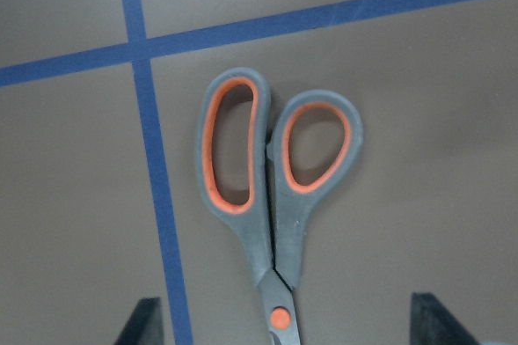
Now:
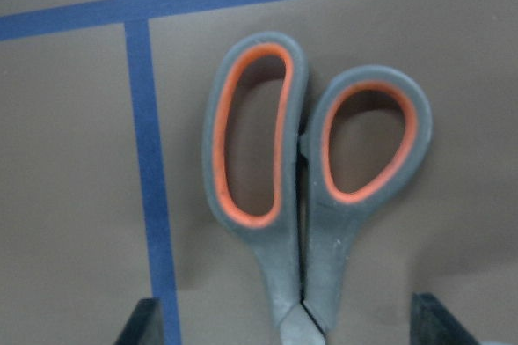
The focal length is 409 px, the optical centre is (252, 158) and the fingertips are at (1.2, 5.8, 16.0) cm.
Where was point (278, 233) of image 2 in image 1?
[253, 218]
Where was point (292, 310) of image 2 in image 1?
[266, 274]
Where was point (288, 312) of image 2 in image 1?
[263, 276]
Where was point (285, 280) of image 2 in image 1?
[260, 252]
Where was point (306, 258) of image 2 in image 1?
[275, 235]
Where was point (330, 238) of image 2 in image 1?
[291, 219]
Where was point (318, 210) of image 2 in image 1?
[282, 199]
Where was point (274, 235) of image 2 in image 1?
[250, 219]
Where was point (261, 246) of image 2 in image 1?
[241, 228]
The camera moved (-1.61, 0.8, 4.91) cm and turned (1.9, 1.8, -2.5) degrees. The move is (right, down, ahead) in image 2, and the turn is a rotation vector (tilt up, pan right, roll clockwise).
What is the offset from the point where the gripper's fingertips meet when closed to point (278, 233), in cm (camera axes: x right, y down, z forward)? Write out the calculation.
Match in image 1: (253, 218)
Lens distortion: small
With the camera's turn undone = (253, 218) rotated by (-1.9, -1.8, 2.5) degrees = (237, 232)
Parallax in x = 237 - 278 = -41 px
Pixels from centre = 237 - 252 = -15 px
Depth = (focal length * move right - pixels from centre * move ahead) / parallax = (409 * (-1.61) - (-15) * 4.91) / (-41) = (-658.49 - (-73.65)) / (-41) = -584.84 / (-41) = 14.3 cm
Right of the camera = (x - centre x) * depth / focal length = (278 - 252) * 14.3 / 409 = 0.9 cm
Down from the camera = (y - centre y) * depth / focal length = (233 - 158) * 14.3 / 409 = 2.6 cm
Offset = (right, down, depth) - fingertips = (0.9, 2.6, 14.3) - (1.2, 5.8, 16.0) = (-0.3, -3.2, -1.7) cm
Would the fingertips close on that exact spot? no
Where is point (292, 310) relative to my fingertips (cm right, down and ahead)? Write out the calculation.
Match in image 1: (266, 274)
Lens distortion: small
With the camera's turn undone = (266, 274) rotated by (-1.9, -1.8, 2.5) degrees = (248, 289)
Parallax in x = 248 - 292 = -44 px
Pixels from centre = 248 - 252 = -4 px
Depth = (focal length * move right - pixels from centre * move ahead) / parallax = (409 * (-1.61) - (-4) * 4.91) / (-44) = (-658.49 - (-19.64)) / (-44) = -638.85 / (-44) = 14.5 cm
Right of the camera = (x - centre x) * depth / focal length = (292 - 252) * 14.5 / 409 = 1.4 cm
Down from the camera = (y - centre y) * depth / focal length = (310 - 158) * 14.5 / 409 = 5.4 cm
Offset = (right, down, depth) - fingertips = (1.4, 5.4, 14.5) - (1.2, 5.8, 16.0) = (0.2, -0.4, -1.5) cm
Would the fingertips close on that exact spot? yes
